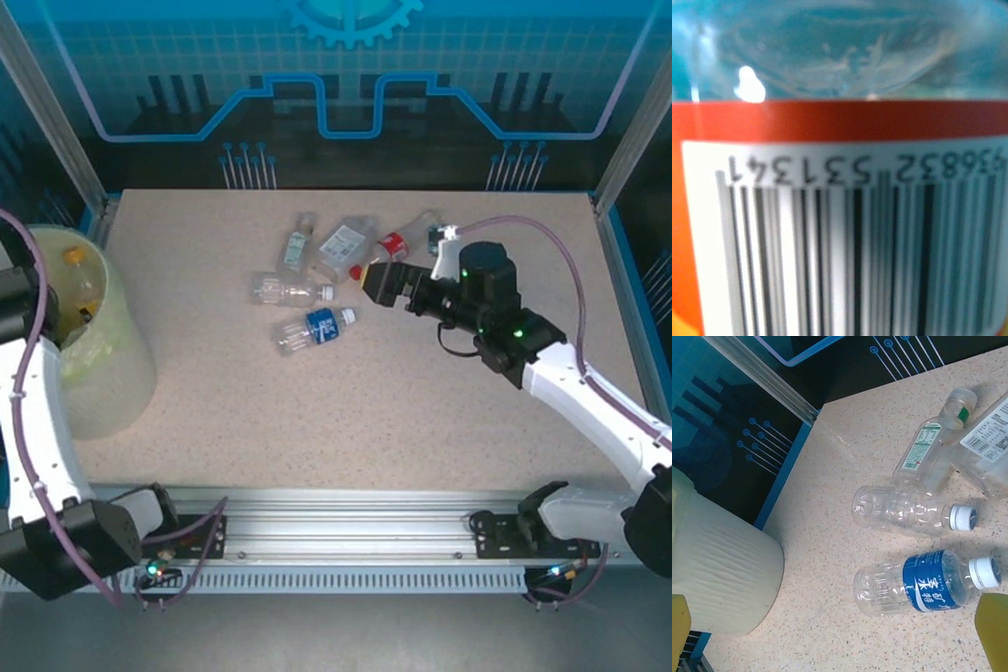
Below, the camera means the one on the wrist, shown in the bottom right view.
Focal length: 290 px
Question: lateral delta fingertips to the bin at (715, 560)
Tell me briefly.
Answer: 18.6 cm to the left or so.

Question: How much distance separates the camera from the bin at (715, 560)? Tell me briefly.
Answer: About 47.4 cm.

